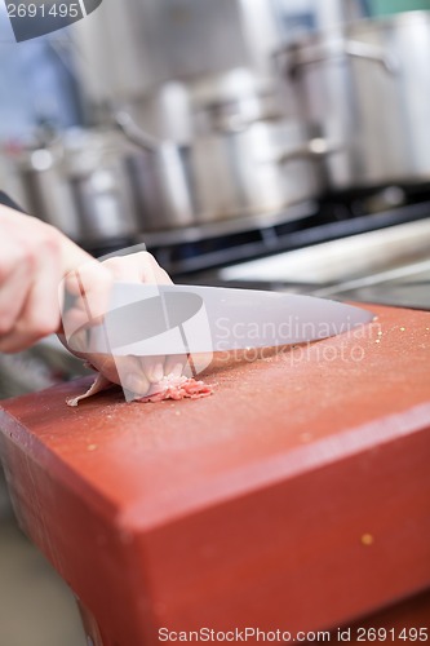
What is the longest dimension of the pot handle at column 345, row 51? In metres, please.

0.18

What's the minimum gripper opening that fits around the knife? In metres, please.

0.05

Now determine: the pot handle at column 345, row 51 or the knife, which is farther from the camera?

pot handle

